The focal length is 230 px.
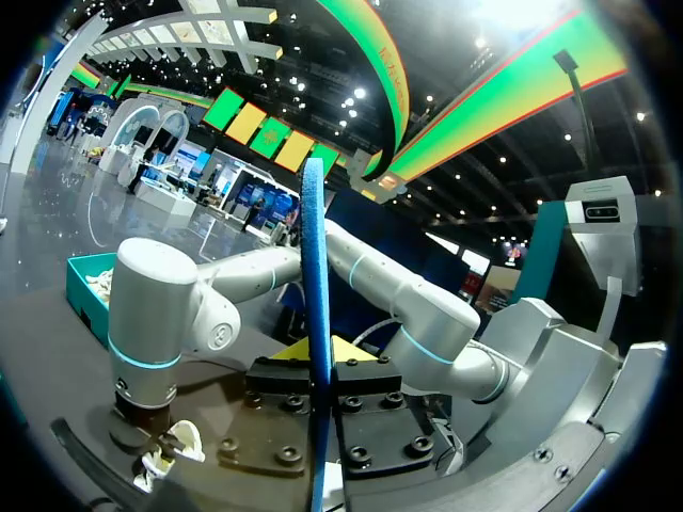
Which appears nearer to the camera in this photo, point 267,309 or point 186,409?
point 186,409

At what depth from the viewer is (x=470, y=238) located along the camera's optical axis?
755.7 centimetres

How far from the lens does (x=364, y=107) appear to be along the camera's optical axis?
5.437 m

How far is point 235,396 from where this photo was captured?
531 millimetres

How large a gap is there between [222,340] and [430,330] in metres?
0.307

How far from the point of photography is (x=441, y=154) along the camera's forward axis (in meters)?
5.257

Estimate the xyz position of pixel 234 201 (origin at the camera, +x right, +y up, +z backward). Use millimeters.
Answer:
(-3394, 1842, -7185)

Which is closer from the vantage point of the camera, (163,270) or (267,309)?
(163,270)

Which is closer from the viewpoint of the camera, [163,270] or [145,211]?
[163,270]

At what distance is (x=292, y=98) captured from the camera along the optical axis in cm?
628.2

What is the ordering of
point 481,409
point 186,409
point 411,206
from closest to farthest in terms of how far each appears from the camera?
point 481,409, point 186,409, point 411,206

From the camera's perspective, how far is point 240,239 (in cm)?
601.9

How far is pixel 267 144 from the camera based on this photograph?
273.24 inches

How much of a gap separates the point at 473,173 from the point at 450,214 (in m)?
2.156

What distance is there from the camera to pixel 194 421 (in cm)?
35.5

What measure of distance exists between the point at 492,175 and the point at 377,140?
392.0cm

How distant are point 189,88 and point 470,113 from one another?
992.4 centimetres

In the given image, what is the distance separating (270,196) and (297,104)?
3.447 metres

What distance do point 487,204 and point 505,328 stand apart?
827.7 cm

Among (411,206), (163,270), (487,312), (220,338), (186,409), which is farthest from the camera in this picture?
(411,206)

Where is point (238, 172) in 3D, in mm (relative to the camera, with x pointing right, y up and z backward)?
(-3182, 2785, -6873)

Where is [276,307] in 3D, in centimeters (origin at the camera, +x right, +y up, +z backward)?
(-89.0, -86.2, -350.2)

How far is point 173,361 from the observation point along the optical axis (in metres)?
0.176
